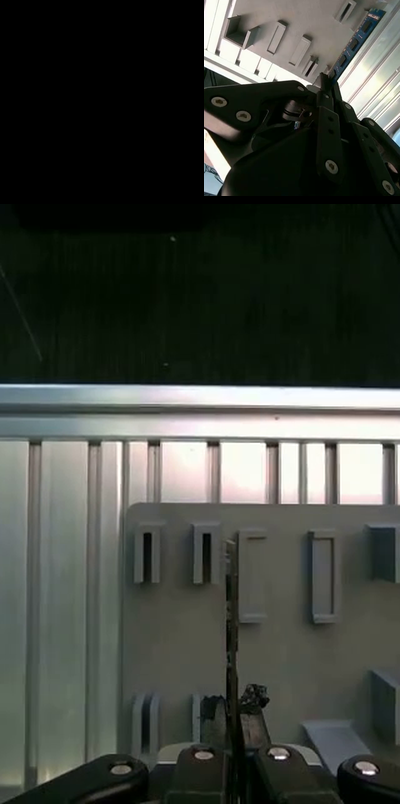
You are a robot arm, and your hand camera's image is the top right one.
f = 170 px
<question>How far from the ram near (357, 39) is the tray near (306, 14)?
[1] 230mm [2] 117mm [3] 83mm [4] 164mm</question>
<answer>[4] 164mm</answer>
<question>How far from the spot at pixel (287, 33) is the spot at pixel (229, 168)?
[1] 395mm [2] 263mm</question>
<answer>[2] 263mm</answer>
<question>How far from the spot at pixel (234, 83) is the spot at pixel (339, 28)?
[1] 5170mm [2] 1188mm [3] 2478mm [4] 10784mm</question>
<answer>[2] 1188mm</answer>
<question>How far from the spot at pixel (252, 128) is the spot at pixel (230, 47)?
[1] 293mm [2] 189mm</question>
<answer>[1] 293mm</answer>
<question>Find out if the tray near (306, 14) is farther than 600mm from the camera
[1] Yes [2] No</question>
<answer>[2] No</answer>
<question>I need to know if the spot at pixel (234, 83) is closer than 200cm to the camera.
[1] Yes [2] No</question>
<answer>[1] Yes</answer>
